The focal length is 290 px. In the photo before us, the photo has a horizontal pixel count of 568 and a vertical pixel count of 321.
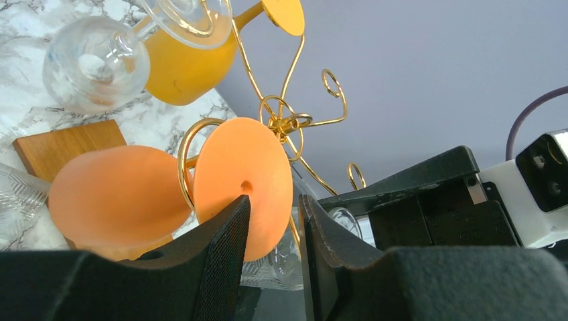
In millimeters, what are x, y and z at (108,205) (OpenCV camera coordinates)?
(-108, 25, 174)

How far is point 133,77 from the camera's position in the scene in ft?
0.745

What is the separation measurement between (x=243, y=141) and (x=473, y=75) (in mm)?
564

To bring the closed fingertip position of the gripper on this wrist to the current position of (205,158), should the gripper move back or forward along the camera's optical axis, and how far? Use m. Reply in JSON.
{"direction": "back", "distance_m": 0.019}

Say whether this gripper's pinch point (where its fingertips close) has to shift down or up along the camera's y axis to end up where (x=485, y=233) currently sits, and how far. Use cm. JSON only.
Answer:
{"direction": "down", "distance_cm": 2.9}

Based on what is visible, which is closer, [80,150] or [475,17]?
[80,150]

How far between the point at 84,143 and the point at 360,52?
0.496 metres

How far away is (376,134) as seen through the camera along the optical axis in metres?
0.692

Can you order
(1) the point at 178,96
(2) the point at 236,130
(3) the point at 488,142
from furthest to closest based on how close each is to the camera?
1. (3) the point at 488,142
2. (1) the point at 178,96
3. (2) the point at 236,130

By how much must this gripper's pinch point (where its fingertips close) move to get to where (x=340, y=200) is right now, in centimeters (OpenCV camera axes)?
(4.6, 0.8, 6.1)

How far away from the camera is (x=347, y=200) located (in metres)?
0.212

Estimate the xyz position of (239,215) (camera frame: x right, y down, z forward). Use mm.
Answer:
(-19, 21, 119)

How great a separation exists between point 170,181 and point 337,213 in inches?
4.73

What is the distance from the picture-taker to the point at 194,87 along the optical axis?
0.303 m

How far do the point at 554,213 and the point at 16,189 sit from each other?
50.9 cm

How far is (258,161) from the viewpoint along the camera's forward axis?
0.516 feet

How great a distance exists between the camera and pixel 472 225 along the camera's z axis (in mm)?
202

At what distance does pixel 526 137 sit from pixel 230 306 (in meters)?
0.728

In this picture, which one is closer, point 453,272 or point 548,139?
point 453,272

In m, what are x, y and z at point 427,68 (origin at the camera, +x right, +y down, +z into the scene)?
(0.271, -0.185, 0.557)

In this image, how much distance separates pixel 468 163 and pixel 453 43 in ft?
1.379

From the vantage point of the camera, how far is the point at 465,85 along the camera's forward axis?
0.558 meters

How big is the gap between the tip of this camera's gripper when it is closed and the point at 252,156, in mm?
26

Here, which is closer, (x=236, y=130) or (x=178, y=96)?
(x=236, y=130)

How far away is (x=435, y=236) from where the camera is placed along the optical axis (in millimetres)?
219

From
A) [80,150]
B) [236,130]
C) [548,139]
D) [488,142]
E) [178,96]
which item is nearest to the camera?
[236,130]

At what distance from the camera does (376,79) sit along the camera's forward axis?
601 mm
